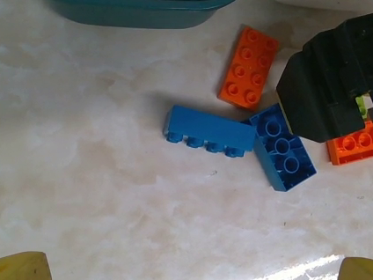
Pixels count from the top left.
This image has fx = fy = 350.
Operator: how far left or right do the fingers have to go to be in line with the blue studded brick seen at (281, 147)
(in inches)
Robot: right: 2.7
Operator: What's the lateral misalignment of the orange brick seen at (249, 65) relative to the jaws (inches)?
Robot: right: 1.7
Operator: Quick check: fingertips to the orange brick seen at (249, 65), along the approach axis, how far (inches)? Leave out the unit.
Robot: 8.4
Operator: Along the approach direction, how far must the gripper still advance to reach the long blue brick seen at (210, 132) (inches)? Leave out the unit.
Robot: 6.2
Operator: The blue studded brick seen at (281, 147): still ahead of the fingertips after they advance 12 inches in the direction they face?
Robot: No.
